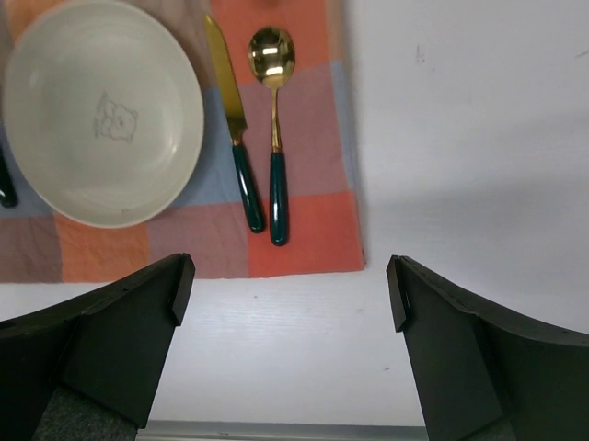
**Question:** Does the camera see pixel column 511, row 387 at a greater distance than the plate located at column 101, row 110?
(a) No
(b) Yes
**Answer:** (a)

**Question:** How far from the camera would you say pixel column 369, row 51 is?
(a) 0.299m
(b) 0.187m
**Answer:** (a)

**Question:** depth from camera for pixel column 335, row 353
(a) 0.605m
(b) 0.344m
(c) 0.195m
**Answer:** (b)

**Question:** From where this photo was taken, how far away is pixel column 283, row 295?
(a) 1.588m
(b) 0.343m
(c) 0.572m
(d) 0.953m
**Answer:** (b)

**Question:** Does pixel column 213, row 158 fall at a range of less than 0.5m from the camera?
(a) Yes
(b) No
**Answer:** (a)

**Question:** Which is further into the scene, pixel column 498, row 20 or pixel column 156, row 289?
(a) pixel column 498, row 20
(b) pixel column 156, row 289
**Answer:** (a)

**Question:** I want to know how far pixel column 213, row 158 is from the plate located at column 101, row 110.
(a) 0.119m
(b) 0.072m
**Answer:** (a)

